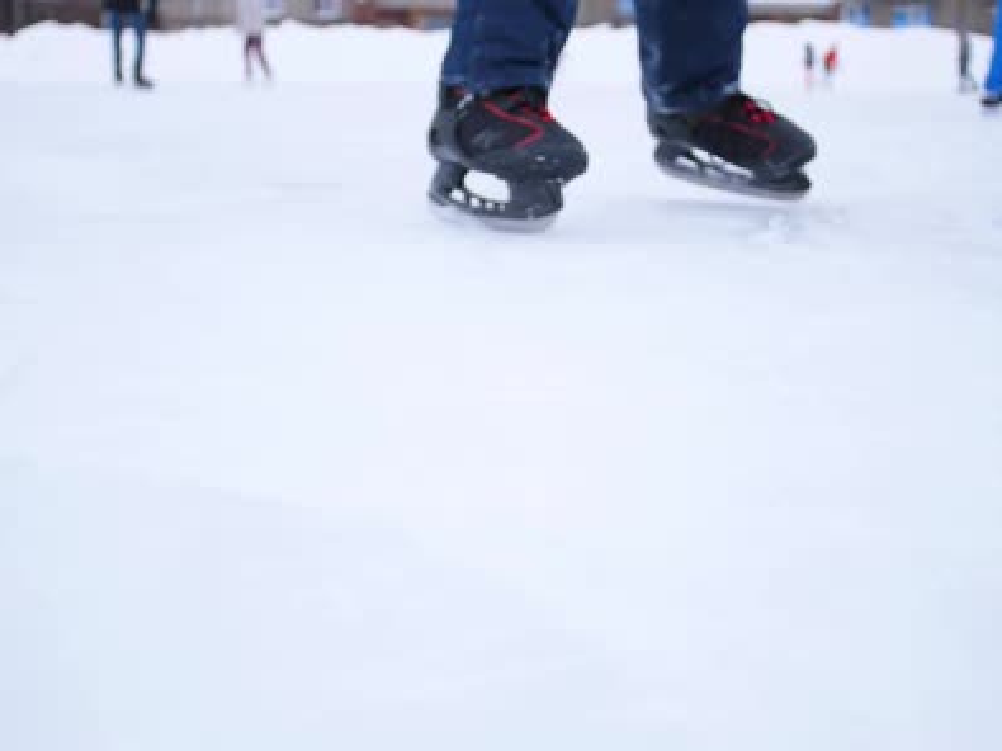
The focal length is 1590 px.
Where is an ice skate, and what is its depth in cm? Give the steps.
Pixel: (503, 156)
Opposite edges: (432, 123), (561, 189)
Span in the image = sqrt((561 - 432)^2 + (189 - 123)^2) = 145 px
Actual span: about 22.3 cm
Depth = focal length * actual span / span in the image = 1590 * 22.3 / 145 = 244.5 cm
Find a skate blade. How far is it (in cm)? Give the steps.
Pixel: (729, 176)
Opposite edges: (655, 158), (807, 194)
Span in the image = sqrt((807 - 655)^2 + (194 - 158)^2) = 156 px
Actual span: about 27.5 cm
Depth = focal length * actual span / span in the image = 1590 * 27.5 / 156 = 280.3 cm
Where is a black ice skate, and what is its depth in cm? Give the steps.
Pixel: (736, 148)
Opposite edges: (653, 133), (810, 161)
Span in the image = sqrt((810 - 653)^2 + (161 - 133)^2) = 159 px
Actual span: about 27.5 cm
Depth = focal length * actual span / span in the image = 1590 * 27.5 / 159 = 275.0 cm
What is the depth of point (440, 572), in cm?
136.3
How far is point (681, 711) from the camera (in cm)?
125.2
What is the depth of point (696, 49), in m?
2.764
